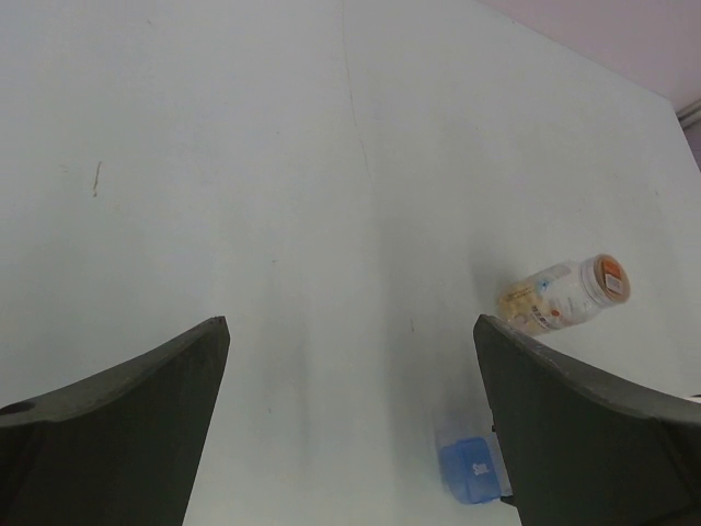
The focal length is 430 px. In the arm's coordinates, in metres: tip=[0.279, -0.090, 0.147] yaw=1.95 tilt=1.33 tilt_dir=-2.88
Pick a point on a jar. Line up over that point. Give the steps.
Jar: at (565, 295)
Where the gripper would land: (251, 379)
Gap right in the image ~ 0.222 m
Gap up in the image ~ 0.069 m
Image right, in the arm's axes = (cos(yaw), sin(yaw)) = (cos(1.95), sin(1.95)) = (-0.370, 0.929)
Image up, in the arm's axes = (-sin(yaw), cos(yaw)) = (-0.929, -0.370)
Move = gap right * image right + gap up * image up = 0.222 * (-0.370, 0.929) + 0.069 * (-0.929, -0.370) = (-0.146, 0.181) m
Goal = tip + move = (0.279, -0.090) + (-0.146, 0.181) = (0.133, 0.091) m
Distance to move = sqrt((-0.146)**2 + 0.181**2) = 0.233 m
Already lined up (within 0.02 m)? 0.233 >= 0.02, so no
